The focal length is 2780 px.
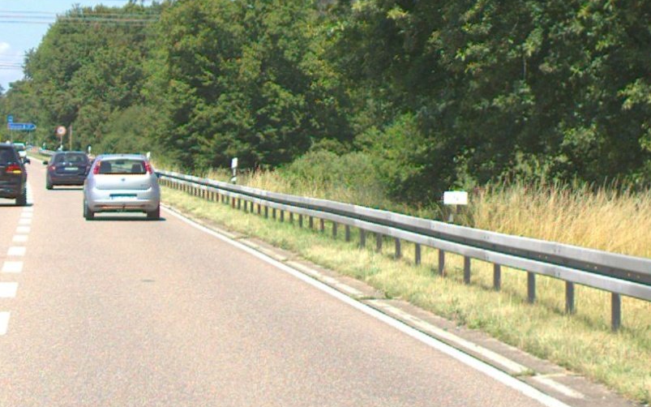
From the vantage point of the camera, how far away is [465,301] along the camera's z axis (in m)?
27.5

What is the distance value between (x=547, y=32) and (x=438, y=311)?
1530 cm

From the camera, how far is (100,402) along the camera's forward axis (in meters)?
17.1

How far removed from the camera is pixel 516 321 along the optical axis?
23994mm

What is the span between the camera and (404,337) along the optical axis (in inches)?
915

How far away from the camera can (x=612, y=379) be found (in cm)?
1898

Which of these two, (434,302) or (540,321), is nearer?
(540,321)

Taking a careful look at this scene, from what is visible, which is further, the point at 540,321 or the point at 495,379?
the point at 540,321

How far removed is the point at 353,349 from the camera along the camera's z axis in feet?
71.2

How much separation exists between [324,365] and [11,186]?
179ft

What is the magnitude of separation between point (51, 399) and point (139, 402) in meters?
0.60

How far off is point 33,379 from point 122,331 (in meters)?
4.98

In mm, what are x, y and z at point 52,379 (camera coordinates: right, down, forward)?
(-1838, 1180, 18673)

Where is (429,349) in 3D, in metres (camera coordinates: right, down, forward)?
(0.81, 1.13, 21.73)

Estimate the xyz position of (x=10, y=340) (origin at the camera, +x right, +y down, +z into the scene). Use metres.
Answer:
(-2.53, 1.10, 22.30)

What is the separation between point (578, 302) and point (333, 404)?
972 cm

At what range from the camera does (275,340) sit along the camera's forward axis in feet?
74.5

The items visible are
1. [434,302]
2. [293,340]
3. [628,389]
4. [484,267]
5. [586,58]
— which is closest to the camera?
[628,389]

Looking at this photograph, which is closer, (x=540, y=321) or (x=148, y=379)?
(x=148, y=379)

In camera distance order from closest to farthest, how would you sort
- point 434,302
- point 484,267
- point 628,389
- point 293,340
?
point 628,389 < point 293,340 < point 434,302 < point 484,267

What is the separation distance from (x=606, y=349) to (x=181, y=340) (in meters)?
3.99

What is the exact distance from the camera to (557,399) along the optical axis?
17.6 metres

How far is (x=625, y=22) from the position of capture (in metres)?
41.4
